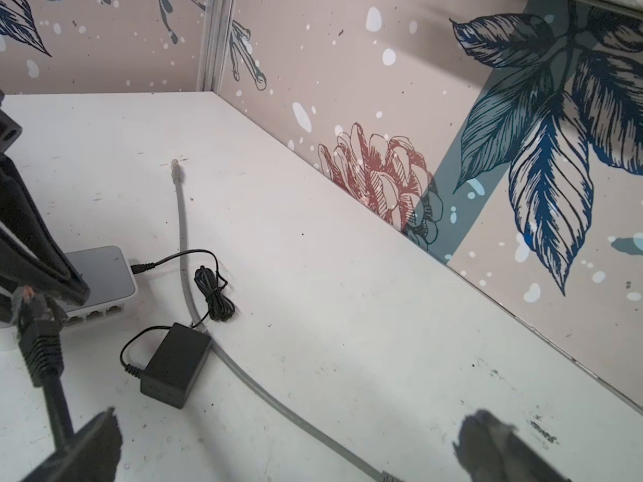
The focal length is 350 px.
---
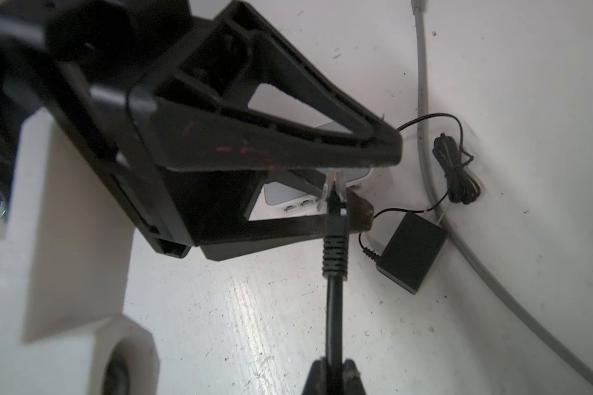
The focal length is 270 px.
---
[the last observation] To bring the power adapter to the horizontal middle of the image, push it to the left.
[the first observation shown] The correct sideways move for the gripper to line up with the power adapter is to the left.
